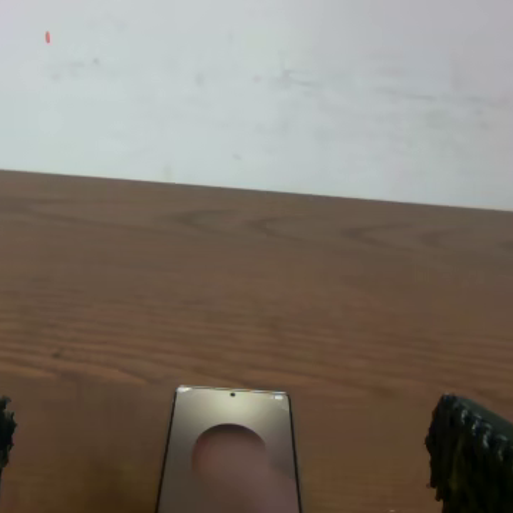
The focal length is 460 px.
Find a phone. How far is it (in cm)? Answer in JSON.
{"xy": [228, 472], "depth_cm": 26.9}
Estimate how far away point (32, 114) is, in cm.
58.3
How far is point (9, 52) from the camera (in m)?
0.544
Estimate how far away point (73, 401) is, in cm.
30.4
